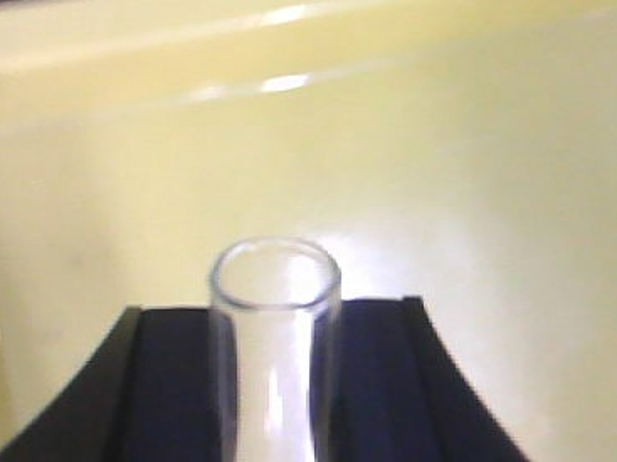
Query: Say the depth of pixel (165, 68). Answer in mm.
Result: 197mm
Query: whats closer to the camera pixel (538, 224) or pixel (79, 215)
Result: pixel (79, 215)
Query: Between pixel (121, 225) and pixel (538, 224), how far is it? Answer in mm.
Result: 121mm
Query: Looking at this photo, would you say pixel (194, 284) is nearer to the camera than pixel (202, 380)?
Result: no
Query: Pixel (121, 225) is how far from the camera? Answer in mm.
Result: 214mm
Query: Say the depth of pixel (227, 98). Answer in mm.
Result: 219mm
